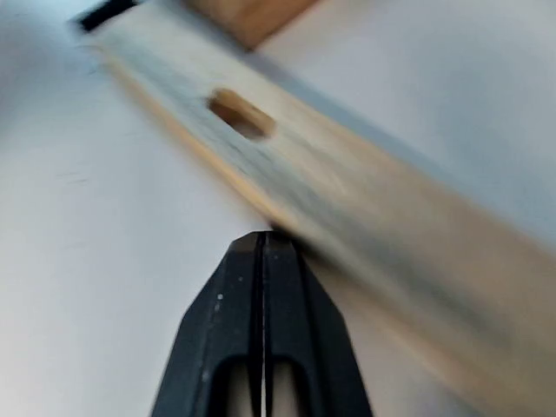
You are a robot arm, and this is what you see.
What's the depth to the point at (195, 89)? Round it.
11 cm
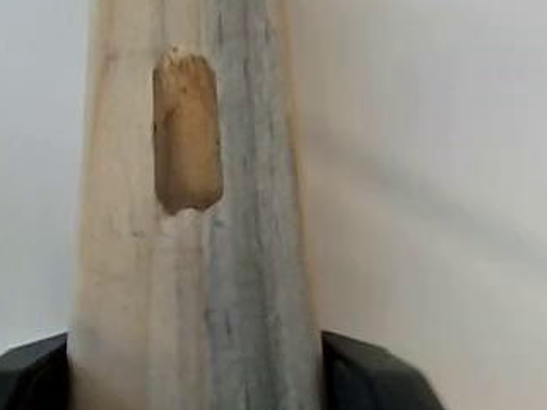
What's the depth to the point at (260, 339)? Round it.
8 cm
